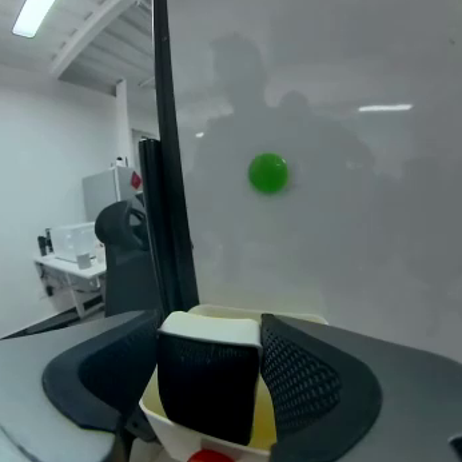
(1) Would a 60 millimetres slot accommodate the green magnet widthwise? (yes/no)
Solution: Yes.
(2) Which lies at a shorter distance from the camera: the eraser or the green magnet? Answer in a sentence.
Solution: Between the eraser and the green magnet, the one closer to the camera is the eraser.
